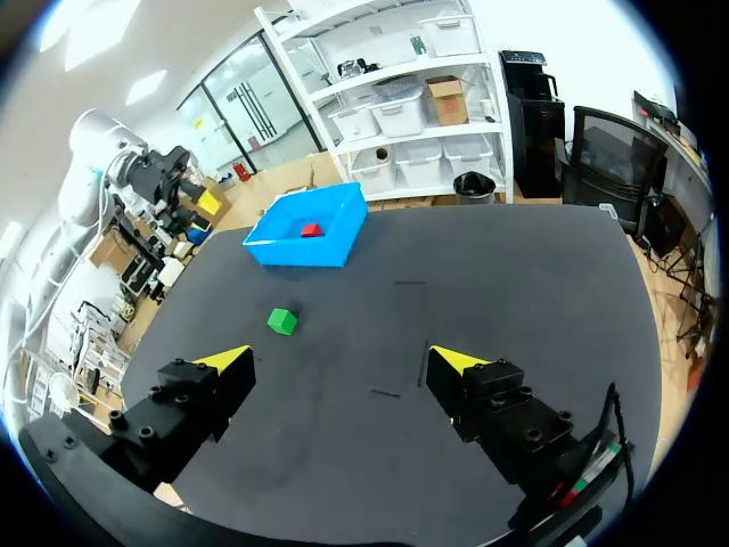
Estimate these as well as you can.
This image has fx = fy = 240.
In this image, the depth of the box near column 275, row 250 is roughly 44.6 cm.
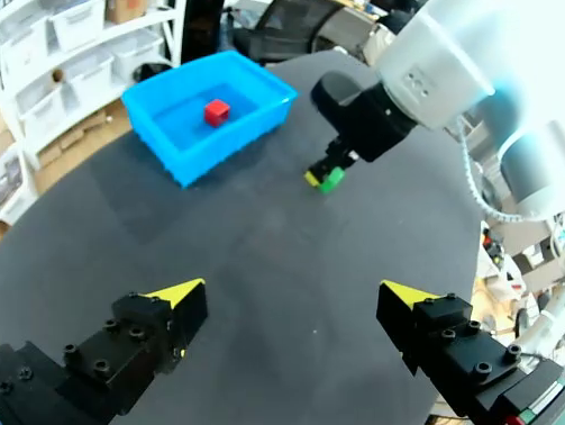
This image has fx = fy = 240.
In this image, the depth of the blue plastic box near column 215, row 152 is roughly 29.5 cm.
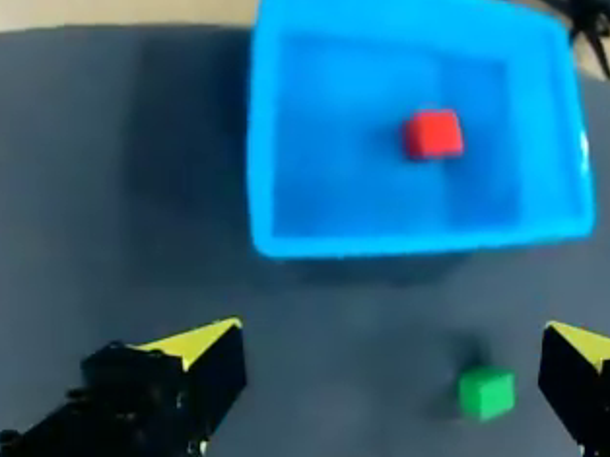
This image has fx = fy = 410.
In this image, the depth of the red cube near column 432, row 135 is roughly 25.9 cm.
